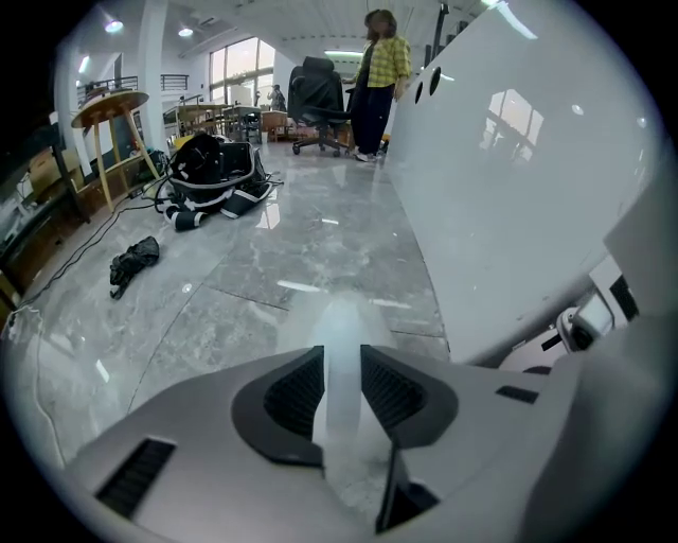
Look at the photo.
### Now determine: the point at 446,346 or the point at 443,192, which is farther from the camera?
the point at 443,192

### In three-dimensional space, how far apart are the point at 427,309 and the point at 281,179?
0.726 m

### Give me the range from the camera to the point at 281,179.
0.628 m

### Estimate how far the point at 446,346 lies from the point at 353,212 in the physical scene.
0.394 m

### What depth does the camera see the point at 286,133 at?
3.018 m

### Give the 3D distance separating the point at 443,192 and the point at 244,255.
0.414 m

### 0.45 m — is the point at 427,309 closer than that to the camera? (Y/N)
Y

